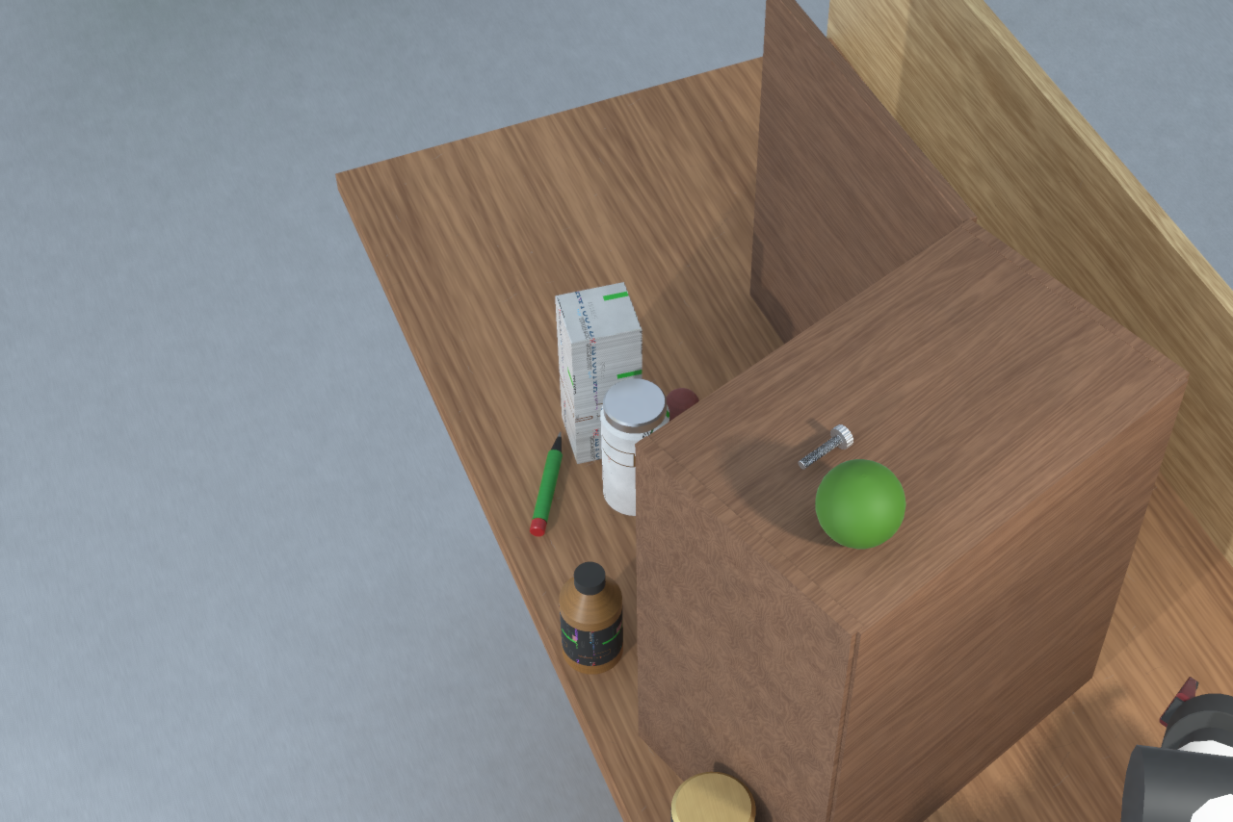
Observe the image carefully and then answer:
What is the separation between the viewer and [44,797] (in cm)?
264.2

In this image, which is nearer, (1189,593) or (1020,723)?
(1020,723)

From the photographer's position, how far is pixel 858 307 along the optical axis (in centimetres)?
159.1

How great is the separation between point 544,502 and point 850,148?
49.1 cm

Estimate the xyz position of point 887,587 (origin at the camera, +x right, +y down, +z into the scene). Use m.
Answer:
(0.200, 0.130, 1.406)

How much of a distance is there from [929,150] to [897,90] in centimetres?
9.3

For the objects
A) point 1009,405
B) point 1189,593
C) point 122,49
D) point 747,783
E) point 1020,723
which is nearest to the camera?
point 1009,405

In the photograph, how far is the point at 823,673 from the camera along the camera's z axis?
1.448m

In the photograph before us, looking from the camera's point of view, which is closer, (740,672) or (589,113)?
(740,672)

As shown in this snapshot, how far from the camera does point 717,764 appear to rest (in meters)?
1.714

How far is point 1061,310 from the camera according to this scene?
1.586m

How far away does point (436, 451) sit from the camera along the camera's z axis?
3033 millimetres

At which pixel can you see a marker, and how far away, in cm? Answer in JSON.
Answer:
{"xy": [547, 489], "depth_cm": 201.2}

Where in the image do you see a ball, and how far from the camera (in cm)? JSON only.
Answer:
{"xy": [860, 503], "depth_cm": 138.2}

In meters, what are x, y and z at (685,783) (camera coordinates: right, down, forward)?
(0.061, 0.328, 1.679)

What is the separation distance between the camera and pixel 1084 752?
1.817 m

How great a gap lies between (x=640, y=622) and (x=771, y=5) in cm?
63.5

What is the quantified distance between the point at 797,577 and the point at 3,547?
6.086 ft

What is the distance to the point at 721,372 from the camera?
2.138 m
